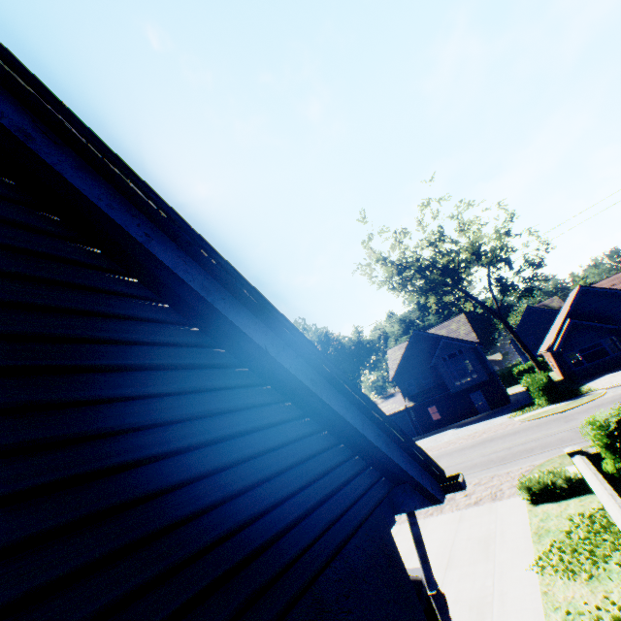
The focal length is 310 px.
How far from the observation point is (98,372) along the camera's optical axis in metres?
1.53

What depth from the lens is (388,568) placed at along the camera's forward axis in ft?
8.45

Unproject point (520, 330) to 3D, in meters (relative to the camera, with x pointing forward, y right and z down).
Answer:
(58.47, 39.56, 3.75)

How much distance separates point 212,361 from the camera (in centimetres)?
217

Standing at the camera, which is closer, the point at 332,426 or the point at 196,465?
the point at 196,465

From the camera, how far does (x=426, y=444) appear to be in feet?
93.4

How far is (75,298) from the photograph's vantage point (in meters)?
1.62

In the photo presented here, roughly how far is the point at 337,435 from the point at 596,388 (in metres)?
28.8

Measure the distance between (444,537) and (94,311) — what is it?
12315 millimetres

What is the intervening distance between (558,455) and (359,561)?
577 inches

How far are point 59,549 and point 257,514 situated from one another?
39.2 inches

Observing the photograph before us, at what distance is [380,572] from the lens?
97.1 inches

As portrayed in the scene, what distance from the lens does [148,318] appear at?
75.7 inches

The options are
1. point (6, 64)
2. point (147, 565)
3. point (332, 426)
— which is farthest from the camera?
point (332, 426)

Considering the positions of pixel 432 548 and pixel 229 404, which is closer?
pixel 229 404

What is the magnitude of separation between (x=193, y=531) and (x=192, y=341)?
42.6 inches

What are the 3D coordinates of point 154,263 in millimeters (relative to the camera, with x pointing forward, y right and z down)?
(1688, -846, -256)

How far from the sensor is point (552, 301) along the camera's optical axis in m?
59.8

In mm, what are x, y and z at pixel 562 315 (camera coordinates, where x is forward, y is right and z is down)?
(32219, 26127, 554)

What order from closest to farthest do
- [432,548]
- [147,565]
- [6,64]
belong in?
1. [147,565]
2. [6,64]
3. [432,548]

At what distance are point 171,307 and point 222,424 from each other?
853 mm

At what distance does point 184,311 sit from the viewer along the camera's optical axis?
2127 millimetres

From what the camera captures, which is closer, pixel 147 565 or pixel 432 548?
pixel 147 565
